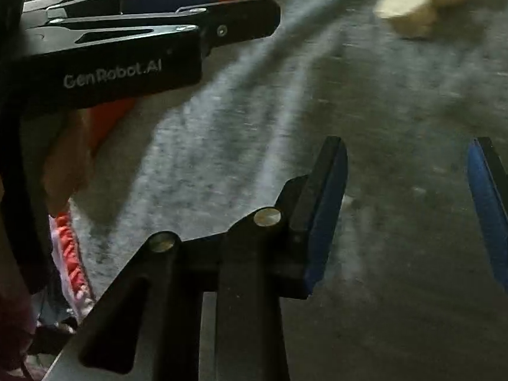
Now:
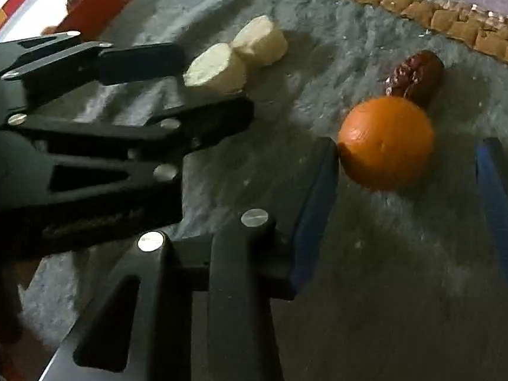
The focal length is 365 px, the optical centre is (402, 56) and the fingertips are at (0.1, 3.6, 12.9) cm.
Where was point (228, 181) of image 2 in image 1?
[434, 97]
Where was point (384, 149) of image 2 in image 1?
out of view
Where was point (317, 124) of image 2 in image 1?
out of view
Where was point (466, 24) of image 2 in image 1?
out of view
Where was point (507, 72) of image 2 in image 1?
out of view
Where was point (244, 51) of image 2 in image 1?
out of view
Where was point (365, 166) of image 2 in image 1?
out of view
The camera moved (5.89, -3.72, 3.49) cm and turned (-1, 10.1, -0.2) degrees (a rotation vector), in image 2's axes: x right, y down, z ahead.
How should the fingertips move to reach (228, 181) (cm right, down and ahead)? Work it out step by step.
Match in image 1: (434, 97)
Lens distortion: too large to triangulate
Estimated depth ~ 13.8 cm
Right of the camera ~ -7.5 cm
Down from the camera ~ 5.4 cm
Offset = (right, down, depth) - fingertips = (-7.5, 5.4, 13.8) - (0.1, 3.6, 12.9) = (-7.6, 1.8, 0.9) cm
Would closing now pinch that exact spot? no
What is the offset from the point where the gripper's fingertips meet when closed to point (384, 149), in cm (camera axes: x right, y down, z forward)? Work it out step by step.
Match in image 1: out of view, so can't triangulate
Estimated depth ~ 11.3 cm
Right of the camera = (x - centre x) * depth / focal length = (384 - 402) * 11.3 / 365 = -0.6 cm
Down from the camera = (y - centre y) * depth / focal length = (149 - 56) * 11.3 / 365 = 2.9 cm
Offset = (right, down, depth) - fingertips = (-0.6, 2.9, 11.3) - (0.1, 3.6, 12.9) = (-0.7, -0.7, -1.6) cm
Would closing now pinch that exact spot? maybe
